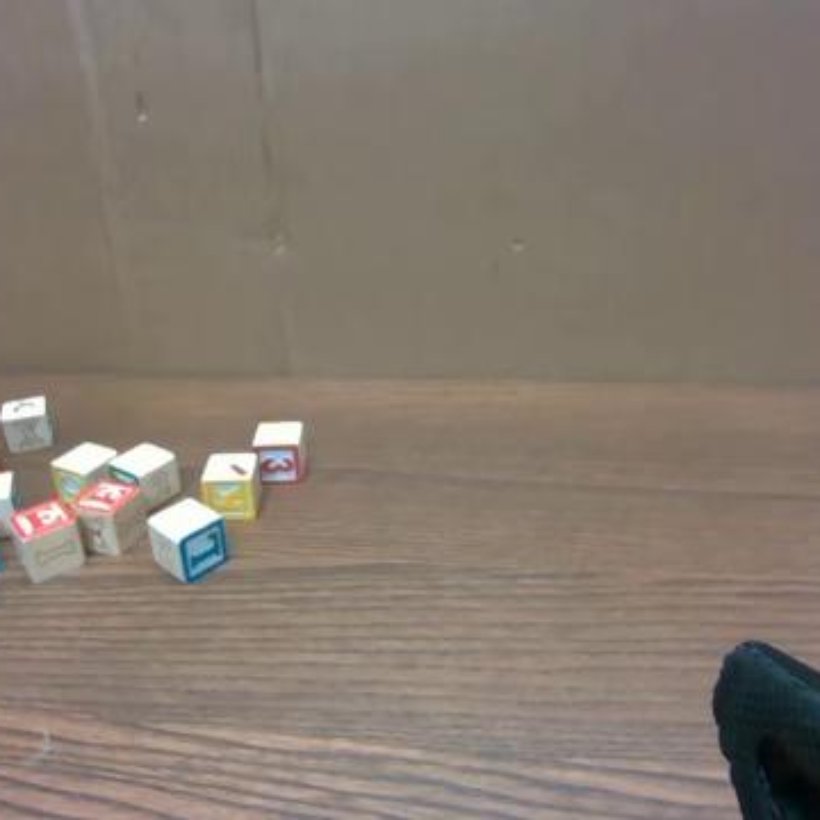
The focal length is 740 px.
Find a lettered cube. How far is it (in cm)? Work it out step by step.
Position in the image: (44, 525)
Edges: (37, 507), (59, 572)
Apparent span = √((59 - 37)² + (572 - 507)²) = 69 px
Physical span ≈ 3.8 cm
Depth = focal length · physical span / apparent span = 740 · 3.8 / 69 = 40.8 cm
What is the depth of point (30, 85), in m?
0.580
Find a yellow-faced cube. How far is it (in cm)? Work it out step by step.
Position in the image: (231, 468)
Edges: (231, 454), (231, 518)
Apparent span = 518 - 454 = 64 px
Physical span ≈ 3.9 cm
Depth = focal length · physical span / apparent span = 740 · 3.9 / 64 = 45.1 cm
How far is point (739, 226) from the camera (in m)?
0.545
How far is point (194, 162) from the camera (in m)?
0.587
